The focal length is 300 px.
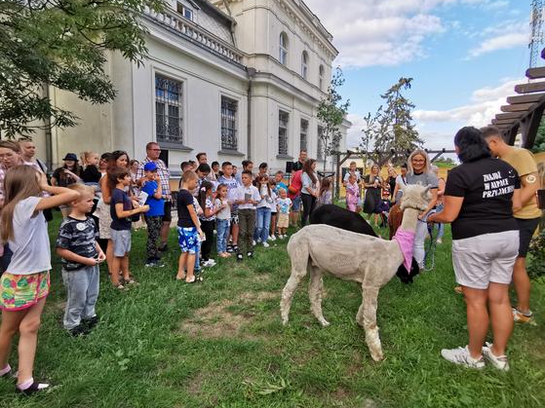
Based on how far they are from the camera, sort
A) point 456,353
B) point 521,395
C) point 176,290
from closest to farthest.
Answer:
1. point 521,395
2. point 456,353
3. point 176,290

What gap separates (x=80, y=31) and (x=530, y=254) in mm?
7162

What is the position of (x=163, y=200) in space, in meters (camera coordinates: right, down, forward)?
(-2.03, -0.08, 5.67)

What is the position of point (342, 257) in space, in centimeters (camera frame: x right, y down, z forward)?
(76, 58, 327)

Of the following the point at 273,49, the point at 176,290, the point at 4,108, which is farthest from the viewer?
the point at 273,49

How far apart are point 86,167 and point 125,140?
3.72 m

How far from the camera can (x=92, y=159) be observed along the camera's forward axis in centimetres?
691

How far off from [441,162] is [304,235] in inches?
1032

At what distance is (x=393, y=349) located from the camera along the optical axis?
313cm

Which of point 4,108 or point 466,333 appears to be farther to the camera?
point 4,108

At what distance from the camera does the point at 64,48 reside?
409 cm

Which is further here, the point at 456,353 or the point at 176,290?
the point at 176,290

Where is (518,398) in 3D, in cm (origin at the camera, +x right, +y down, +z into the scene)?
(192, 152, 237)

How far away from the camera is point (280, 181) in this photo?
889cm

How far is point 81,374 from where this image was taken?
269 centimetres

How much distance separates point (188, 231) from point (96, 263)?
1674 millimetres

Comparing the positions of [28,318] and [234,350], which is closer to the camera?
[28,318]

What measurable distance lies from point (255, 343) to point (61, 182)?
209 inches

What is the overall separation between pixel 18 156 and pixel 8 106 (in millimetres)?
2663

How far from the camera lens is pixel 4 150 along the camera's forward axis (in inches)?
146

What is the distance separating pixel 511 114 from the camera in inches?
291

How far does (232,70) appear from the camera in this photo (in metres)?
14.4

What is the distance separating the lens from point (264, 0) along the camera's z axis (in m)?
15.6
